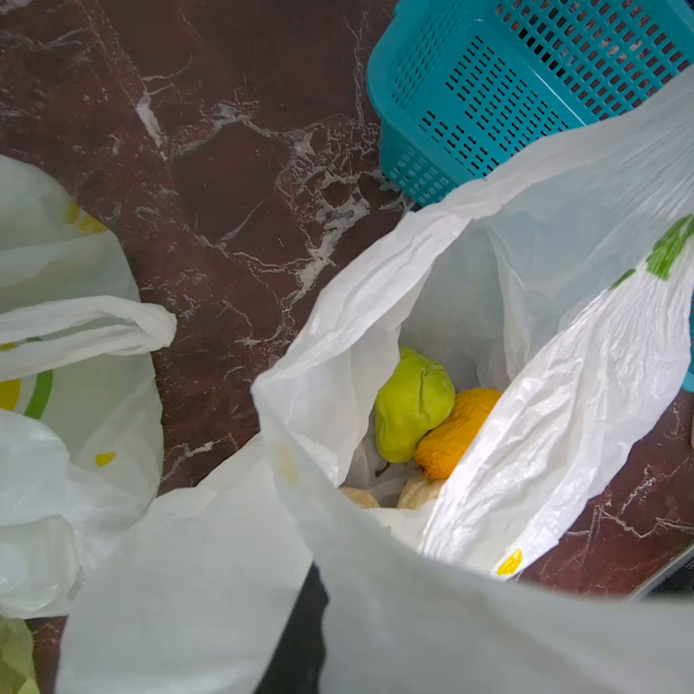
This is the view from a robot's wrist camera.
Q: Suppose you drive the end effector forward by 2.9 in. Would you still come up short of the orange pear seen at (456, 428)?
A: yes
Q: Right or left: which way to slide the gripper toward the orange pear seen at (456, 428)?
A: Right!
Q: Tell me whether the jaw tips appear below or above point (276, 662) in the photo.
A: The jaw tips appear above point (276, 662) in the photo.
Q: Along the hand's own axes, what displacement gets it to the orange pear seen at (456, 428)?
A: You'd move 0.075 m right, 0.099 m down and 0.175 m forward.
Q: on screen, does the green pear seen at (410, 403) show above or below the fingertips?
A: The green pear seen at (410, 403) appears above the fingertips in the picture.
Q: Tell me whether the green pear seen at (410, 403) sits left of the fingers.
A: no
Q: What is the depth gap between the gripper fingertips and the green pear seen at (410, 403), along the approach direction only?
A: Close to 0.181 m.
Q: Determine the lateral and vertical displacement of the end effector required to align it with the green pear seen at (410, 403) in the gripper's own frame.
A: To line the gripper up with the green pear seen at (410, 403) in its own frame, it should move 0.040 m right and 0.081 m down.
